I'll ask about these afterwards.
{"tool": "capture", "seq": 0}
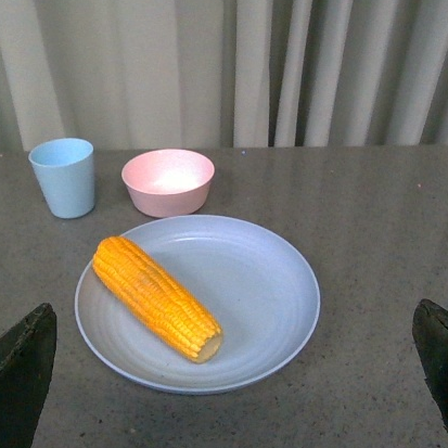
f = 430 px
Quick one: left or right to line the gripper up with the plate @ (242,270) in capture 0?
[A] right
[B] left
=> [A]
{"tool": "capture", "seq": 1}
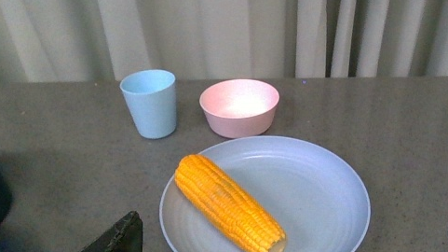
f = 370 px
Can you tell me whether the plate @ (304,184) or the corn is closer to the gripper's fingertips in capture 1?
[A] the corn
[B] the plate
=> [A]
